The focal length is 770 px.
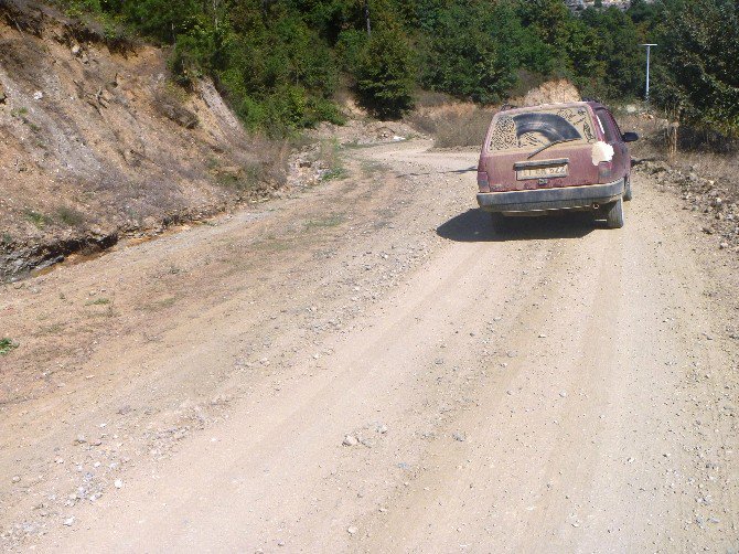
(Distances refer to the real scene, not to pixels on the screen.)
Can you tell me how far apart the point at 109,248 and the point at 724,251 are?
8346mm

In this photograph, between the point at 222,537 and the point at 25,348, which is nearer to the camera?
the point at 222,537

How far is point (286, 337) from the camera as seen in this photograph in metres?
6.93

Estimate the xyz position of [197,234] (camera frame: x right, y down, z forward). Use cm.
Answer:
(-272, -67, 1214)

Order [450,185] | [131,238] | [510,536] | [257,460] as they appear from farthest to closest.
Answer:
[450,185] → [131,238] → [257,460] → [510,536]

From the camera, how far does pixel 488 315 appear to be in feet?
23.8

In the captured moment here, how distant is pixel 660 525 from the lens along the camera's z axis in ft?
13.0

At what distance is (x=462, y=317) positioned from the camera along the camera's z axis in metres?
7.24

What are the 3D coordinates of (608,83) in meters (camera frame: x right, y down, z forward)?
(20.51, -16.63, 65.88)

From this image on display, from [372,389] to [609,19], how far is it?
75.7 m

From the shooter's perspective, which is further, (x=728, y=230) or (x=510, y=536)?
(x=728, y=230)

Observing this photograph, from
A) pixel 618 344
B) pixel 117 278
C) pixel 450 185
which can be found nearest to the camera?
pixel 618 344

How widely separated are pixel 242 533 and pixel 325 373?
210cm

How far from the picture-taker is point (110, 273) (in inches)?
376

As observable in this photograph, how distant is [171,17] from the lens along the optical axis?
1784 cm

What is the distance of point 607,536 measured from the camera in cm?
392

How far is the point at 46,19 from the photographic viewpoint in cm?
1428

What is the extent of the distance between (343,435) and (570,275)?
416 centimetres

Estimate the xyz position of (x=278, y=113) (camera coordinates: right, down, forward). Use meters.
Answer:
(-3.03, -5.45, 25.52)

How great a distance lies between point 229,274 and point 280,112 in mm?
18719

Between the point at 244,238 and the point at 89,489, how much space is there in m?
7.17

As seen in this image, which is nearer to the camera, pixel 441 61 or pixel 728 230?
pixel 728 230

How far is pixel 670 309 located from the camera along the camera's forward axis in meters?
7.01
